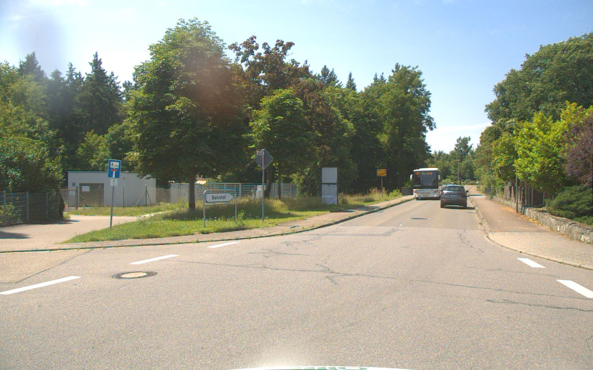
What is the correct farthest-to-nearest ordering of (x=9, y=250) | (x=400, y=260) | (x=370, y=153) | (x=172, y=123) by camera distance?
(x=370, y=153), (x=172, y=123), (x=9, y=250), (x=400, y=260)

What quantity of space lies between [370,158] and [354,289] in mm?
66820

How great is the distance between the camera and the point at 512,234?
16.1 meters

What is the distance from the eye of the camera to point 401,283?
25.7 ft

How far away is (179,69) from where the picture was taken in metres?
26.6

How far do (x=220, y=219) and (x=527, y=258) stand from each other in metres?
14.5

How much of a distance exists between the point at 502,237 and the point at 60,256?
12.4 metres

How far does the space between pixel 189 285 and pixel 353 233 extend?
921 cm

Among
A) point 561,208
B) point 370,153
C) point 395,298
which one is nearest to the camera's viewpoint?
point 395,298

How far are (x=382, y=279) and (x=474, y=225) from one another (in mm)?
13601

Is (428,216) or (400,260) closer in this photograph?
(400,260)

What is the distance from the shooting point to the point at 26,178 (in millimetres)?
24961

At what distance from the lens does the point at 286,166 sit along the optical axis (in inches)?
1191

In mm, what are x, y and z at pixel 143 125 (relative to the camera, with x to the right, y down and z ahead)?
(-7727, -2620, 24429)

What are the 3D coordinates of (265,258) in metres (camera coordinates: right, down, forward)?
(-0.76, 1.56, 10.59)

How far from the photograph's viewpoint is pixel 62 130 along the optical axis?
7544 cm

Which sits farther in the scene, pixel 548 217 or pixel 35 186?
pixel 35 186

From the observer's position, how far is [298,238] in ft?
49.2

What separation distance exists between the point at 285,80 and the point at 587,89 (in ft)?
205

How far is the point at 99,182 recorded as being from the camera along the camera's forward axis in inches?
2247

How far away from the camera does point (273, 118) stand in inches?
1148

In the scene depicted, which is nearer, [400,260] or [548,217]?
[400,260]

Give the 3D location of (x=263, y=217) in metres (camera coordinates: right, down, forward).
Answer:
(-1.72, 1.55, 22.68)
